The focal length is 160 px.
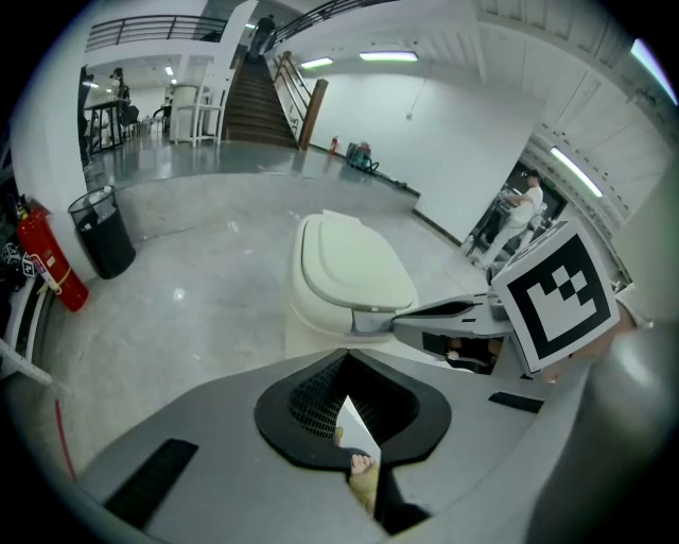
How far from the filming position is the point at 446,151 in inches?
75.49

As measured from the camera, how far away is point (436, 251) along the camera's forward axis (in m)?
1.643

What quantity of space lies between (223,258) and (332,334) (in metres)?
0.707

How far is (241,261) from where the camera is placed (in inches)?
25.77

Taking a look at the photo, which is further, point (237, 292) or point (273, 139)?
point (273, 139)

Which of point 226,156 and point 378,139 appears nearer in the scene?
point 226,156

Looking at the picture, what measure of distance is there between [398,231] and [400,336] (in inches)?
65.44

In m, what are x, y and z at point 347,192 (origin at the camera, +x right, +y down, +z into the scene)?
(0.042, -0.685, 1.333)

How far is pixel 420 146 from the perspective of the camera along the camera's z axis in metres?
2.132

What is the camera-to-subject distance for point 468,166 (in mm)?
1792

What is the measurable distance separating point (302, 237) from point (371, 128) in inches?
142.75

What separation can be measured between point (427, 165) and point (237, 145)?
8.992 feet

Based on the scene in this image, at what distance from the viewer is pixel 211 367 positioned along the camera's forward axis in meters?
0.346

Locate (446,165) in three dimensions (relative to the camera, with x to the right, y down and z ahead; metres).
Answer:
(1.622, -1.657, 2.001)

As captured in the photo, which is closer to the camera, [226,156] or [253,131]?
[226,156]

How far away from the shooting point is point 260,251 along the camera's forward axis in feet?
2.436

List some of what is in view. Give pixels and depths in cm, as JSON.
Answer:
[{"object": "bin", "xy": [350, 266], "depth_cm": 23.1}]

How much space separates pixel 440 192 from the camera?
2208 millimetres
